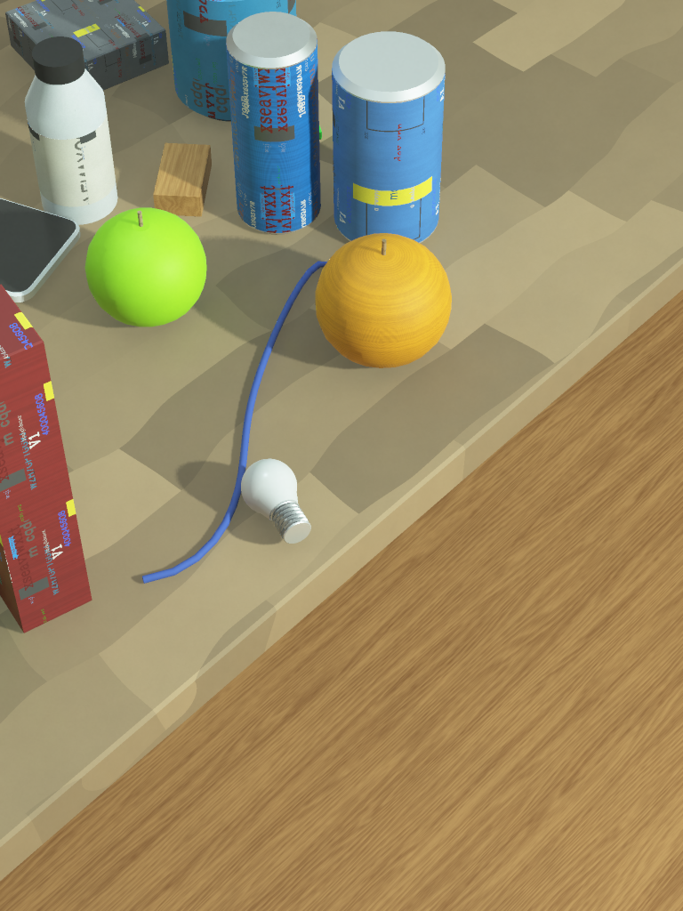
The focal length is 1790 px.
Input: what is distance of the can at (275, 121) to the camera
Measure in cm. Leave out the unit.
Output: 105.2
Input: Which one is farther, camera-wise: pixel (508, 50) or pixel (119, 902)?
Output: pixel (119, 902)
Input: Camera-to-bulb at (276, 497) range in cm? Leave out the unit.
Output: 95.0
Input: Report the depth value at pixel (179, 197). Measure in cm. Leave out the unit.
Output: 112.4
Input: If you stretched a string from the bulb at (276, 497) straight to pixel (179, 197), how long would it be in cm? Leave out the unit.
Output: 26.2
